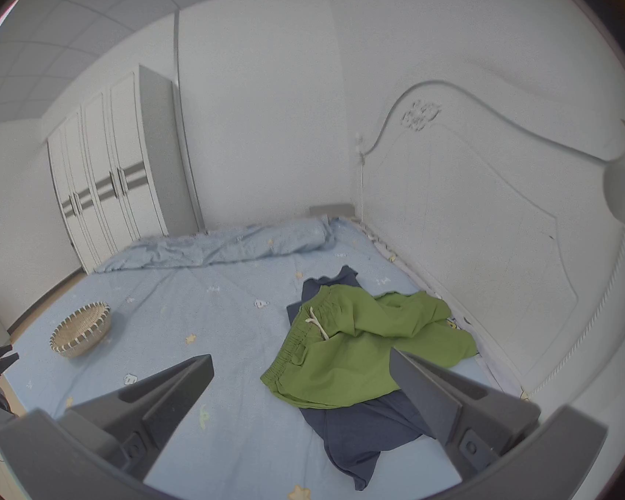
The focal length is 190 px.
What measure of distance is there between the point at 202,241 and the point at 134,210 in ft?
3.071

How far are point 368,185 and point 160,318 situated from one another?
1.193 m

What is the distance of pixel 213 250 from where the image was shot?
2.866ft

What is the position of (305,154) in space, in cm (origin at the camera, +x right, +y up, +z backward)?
(-5.1, 88.0, -166.5)

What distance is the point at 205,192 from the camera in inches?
66.96

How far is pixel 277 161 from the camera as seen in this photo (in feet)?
5.461

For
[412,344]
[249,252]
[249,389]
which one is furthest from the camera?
[249,252]

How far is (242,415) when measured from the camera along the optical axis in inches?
10.23

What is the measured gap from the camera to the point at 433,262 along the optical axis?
566 mm

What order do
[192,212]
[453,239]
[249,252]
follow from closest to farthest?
[453,239]
[249,252]
[192,212]

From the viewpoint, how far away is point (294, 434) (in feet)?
0.764

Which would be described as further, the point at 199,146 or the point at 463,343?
the point at 199,146

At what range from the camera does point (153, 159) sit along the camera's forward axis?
1.127 metres

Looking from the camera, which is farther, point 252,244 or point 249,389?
point 252,244

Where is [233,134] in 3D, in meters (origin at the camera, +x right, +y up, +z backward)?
(-0.713, 1.084, -1.522)

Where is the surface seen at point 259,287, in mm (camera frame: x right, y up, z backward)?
(-189, -132, -650)

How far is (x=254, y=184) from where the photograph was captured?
1725mm

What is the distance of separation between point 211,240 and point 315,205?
1.118 meters

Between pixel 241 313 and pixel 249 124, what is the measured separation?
1696 millimetres

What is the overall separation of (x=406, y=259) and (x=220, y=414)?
784 mm

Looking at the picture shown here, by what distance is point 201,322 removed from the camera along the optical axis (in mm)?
486

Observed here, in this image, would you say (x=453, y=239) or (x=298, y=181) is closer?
(x=453, y=239)

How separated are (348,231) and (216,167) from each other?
55.81 inches
